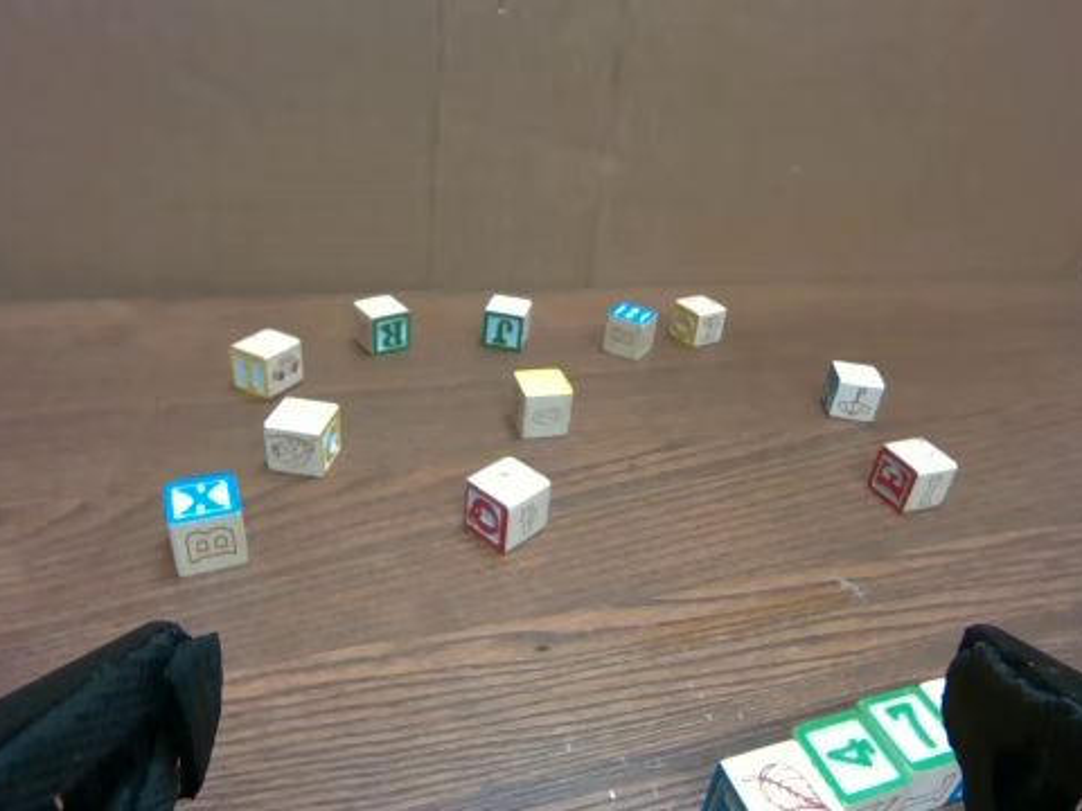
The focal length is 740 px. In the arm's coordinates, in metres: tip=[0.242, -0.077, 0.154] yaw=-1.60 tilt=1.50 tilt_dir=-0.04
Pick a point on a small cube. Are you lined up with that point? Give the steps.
Small cube: pixel (510, 492)
Spot straight below the gripper: below the image
Gap right in the image ≈ -0.005 m
Gap up in the image ≈ 0.218 m
Image right, in the arm's axes = (cos(yaw), sin(yaw)) = (cos(-1.60), sin(-1.60)) = (-0.029, -1.000)
Image up, in the arm's axes = (-sin(yaw), cos(yaw)) = (1.000, -0.029)
Move = gap right × image right + gap up × image up = -0.005 × (-0.029, -1.000) + 0.218 × (1.000, -0.029) = (0.218, -0.001) m
Target = tip + move = (0.242, -0.077) + (0.218, -0.001) = (0.460, -0.078) m
Distance to move = √(0.218² + (-0.001)²) = 0.218 m
Lined up (within 0.02 m)? 0.218 ≥ 0.02, so no
